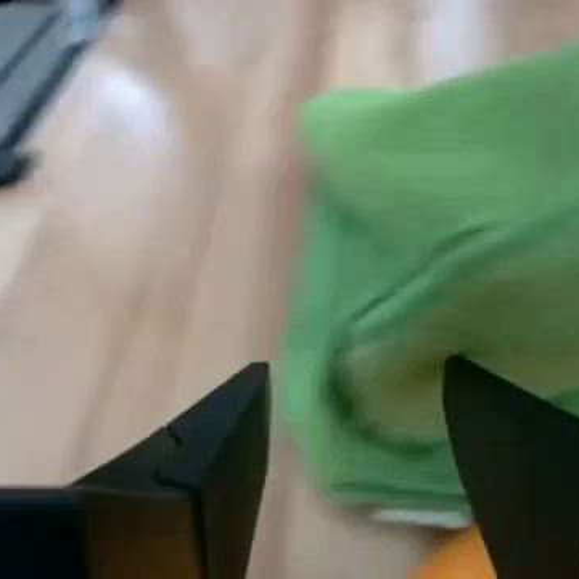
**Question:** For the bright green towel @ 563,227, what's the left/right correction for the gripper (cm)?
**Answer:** Right by 3.6 cm.

